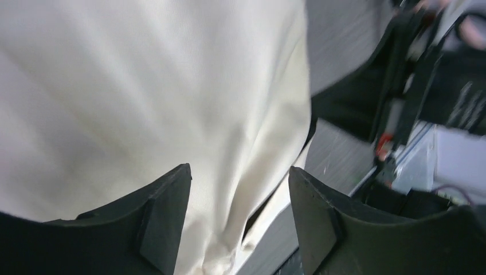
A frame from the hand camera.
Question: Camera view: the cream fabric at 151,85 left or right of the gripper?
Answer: Left

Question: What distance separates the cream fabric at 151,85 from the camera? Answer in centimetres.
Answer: 23.2 centimeters

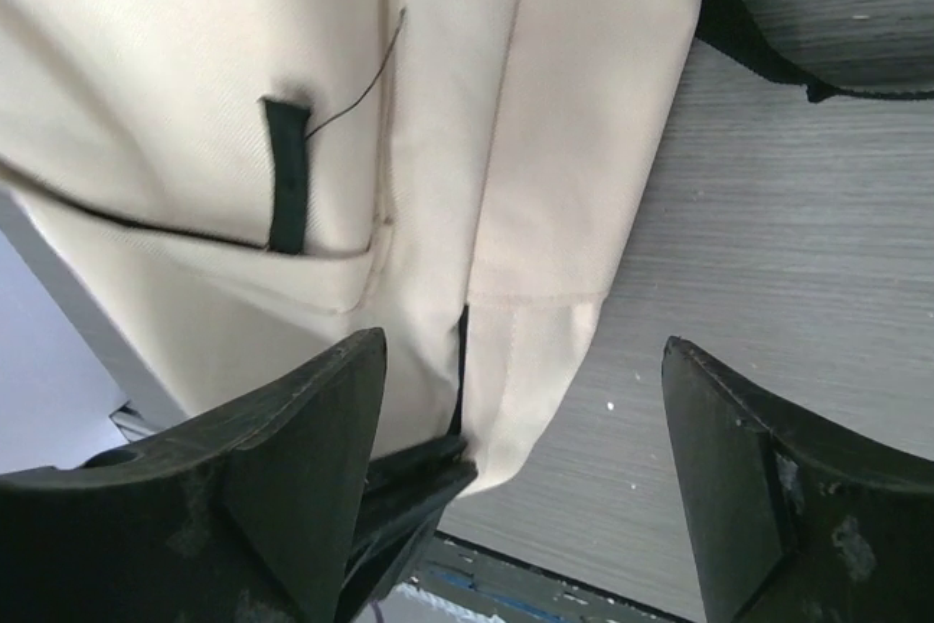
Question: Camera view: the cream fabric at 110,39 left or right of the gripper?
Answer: Left

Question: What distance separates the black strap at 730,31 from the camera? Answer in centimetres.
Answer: 18.2 centimeters

